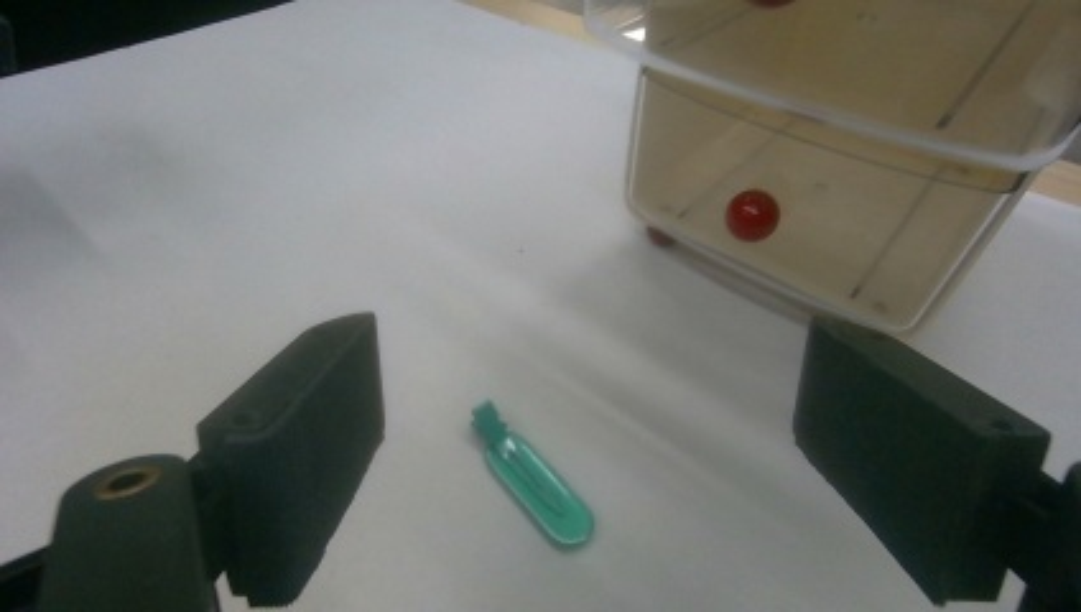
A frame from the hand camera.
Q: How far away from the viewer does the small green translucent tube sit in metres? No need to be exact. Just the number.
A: 0.18
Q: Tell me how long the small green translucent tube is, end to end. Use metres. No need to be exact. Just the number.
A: 0.05
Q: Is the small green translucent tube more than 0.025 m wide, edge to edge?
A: no
